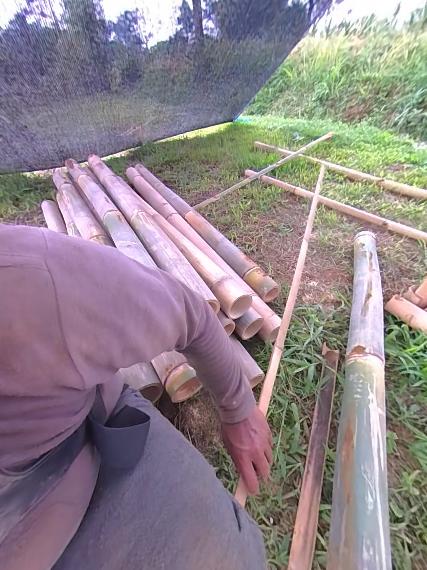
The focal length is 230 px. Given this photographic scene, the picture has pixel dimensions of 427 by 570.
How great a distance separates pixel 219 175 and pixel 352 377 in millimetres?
1689

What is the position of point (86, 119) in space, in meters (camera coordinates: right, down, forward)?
(-0.849, -1.103, 1.527)

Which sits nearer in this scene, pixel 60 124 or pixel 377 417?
pixel 377 417

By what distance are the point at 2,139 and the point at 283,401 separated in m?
2.18

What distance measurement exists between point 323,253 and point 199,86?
5.904 feet

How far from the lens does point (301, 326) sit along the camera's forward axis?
75.7 cm

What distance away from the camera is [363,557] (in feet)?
1.01

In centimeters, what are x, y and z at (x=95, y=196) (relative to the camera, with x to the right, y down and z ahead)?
(-53.1, -39.8, 103.4)

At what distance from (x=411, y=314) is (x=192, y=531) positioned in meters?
0.80

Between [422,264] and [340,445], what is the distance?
2.923 ft

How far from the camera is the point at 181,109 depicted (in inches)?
84.06

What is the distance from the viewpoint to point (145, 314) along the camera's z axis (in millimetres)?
205

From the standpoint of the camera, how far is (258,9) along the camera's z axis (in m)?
1.33

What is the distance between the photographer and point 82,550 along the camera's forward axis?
0.19 m

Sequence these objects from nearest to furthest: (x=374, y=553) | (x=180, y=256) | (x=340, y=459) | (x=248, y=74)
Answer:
(x=374, y=553) < (x=340, y=459) < (x=180, y=256) < (x=248, y=74)

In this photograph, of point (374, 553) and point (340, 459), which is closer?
point (374, 553)

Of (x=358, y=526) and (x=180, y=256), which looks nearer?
(x=358, y=526)

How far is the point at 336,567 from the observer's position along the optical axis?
12.31 inches

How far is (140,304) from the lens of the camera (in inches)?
7.78

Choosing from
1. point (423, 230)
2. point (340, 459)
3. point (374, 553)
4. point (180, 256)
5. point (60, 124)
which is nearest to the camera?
point (374, 553)

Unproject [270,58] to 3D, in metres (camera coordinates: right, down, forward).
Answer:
(0.490, -1.943, 1.967)

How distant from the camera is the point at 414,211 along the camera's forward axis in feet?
4.19

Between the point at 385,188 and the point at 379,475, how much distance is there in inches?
65.09
